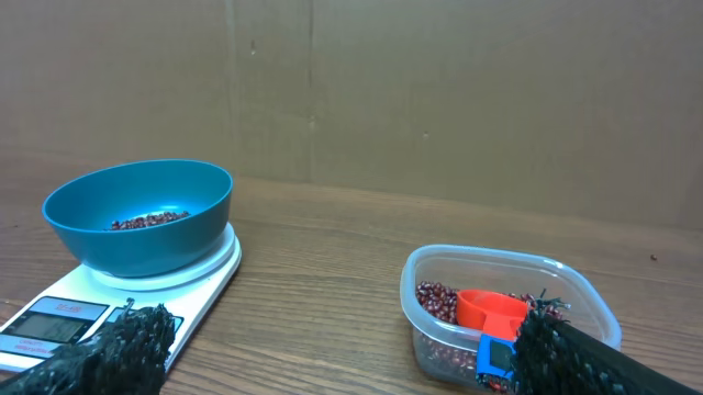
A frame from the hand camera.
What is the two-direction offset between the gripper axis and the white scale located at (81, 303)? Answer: It's 244 mm to the left and 151 mm down.
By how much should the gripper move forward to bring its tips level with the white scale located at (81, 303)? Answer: 178 mm.
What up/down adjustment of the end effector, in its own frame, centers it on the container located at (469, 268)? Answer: The gripper's vertical error to the container located at (469, 268), expressed in its own frame, is 134 mm down.
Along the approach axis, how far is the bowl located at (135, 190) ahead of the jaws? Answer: 308 mm or so.
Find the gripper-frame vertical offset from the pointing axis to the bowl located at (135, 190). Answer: For the arm to point straight at the bowl located at (135, 190), its up/down shift in the tool frame is 96 mm down.
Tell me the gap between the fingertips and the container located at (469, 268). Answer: Something like 276 mm.
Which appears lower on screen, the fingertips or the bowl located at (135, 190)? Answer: In the frame, the fingertips appear lower than the bowl located at (135, 190).
